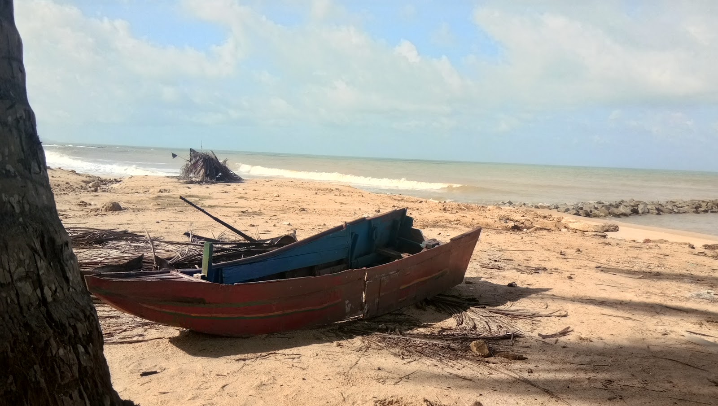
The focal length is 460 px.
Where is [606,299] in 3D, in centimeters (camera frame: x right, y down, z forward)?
(325, 127, 603)

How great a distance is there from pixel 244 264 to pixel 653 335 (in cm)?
424

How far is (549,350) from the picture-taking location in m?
4.26

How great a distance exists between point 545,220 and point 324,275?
34.5 feet

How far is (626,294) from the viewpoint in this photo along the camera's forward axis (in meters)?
6.31

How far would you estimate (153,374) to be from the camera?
3430mm

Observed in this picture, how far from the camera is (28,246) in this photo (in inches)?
73.9

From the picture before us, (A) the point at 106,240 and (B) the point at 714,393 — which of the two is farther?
(A) the point at 106,240

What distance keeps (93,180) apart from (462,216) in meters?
14.7

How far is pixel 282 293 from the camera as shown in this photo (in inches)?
160

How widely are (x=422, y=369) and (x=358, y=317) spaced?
3.42ft

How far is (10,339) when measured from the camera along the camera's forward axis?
1.77 m

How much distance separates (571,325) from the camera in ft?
16.3

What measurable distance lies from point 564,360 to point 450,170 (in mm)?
40860

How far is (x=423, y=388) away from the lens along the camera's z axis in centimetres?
340

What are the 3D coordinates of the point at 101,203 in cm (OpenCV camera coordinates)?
(-654, 2, 1165)

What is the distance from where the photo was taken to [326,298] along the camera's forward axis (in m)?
4.32

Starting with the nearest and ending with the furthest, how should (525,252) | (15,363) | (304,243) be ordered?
(15,363)
(304,243)
(525,252)

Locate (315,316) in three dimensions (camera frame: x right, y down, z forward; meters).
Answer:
(-0.41, 1.07, 4.30)

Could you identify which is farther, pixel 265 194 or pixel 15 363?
pixel 265 194

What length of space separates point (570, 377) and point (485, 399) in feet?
2.95

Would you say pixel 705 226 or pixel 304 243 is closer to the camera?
pixel 304 243

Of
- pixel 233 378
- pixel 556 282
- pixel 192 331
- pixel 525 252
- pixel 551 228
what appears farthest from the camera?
pixel 551 228
